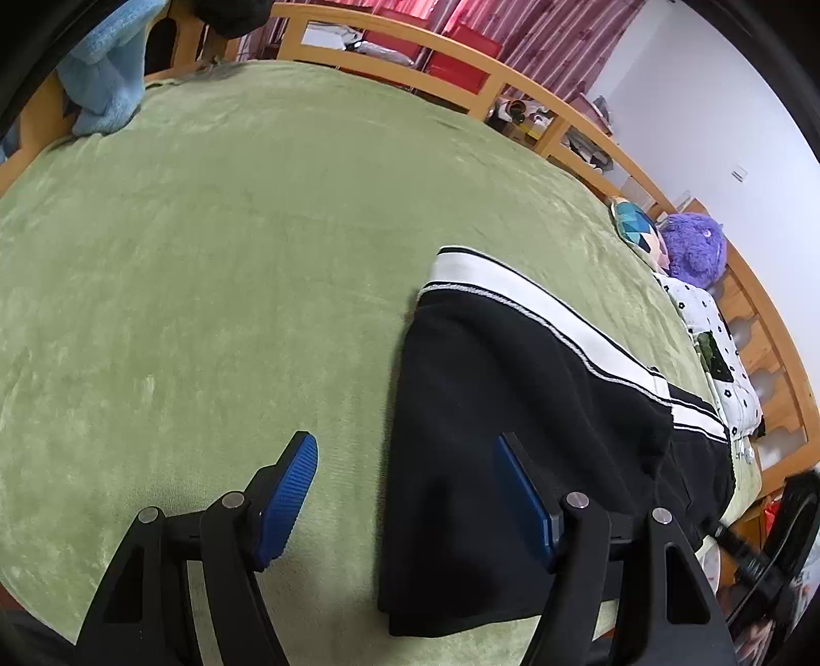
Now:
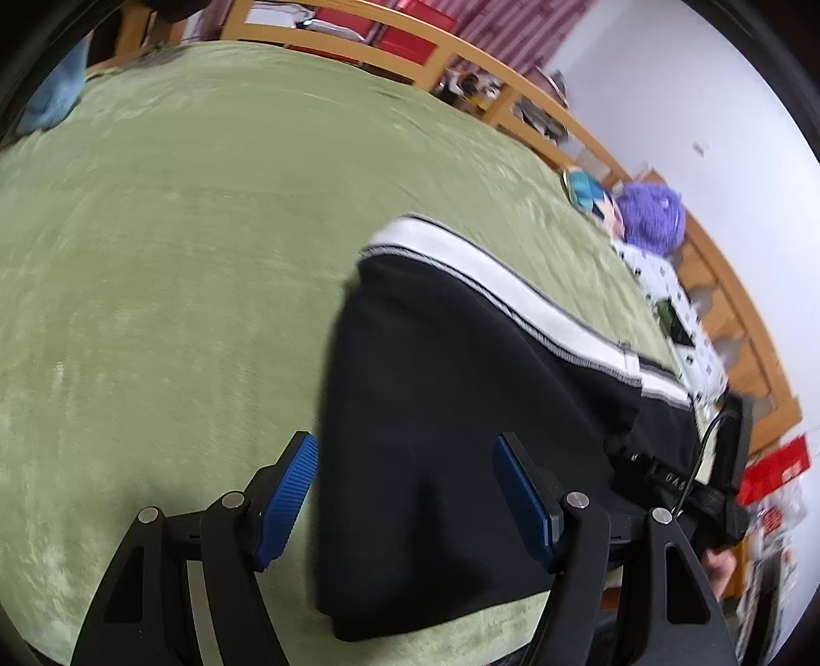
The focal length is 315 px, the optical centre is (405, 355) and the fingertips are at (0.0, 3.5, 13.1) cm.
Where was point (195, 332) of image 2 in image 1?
[298, 358]
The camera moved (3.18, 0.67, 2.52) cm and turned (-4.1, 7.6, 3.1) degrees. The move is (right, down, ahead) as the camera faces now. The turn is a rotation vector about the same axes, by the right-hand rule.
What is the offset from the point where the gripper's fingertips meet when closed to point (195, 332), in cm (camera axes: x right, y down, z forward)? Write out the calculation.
Match in image 1: (298, 358)
Lens distortion: too large to triangulate
Estimated depth ≈ 15.6 cm
Right of the camera ≈ -12.5 cm
Down from the camera ≈ -1.4 cm
From the fingertips = (right, down, depth) - fingertips = (-12.5, -1.4, 15.6) - (0.0, 3.5, 13.1) = (-12.5, -4.9, 2.5) cm
Between the fingers? no
